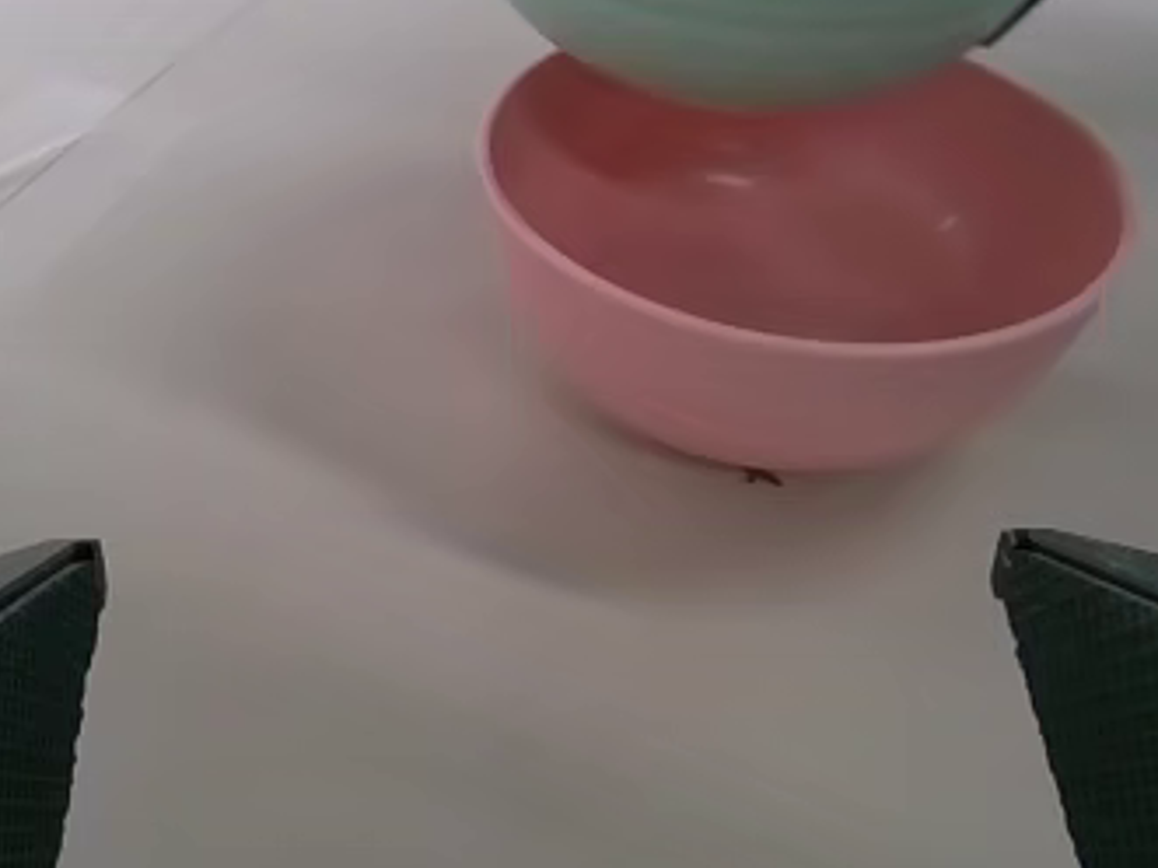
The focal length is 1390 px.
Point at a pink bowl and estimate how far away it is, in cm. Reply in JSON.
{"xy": [827, 288], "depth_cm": 32.2}
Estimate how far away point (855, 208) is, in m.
0.325
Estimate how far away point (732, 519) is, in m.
0.278
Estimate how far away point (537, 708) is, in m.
0.245
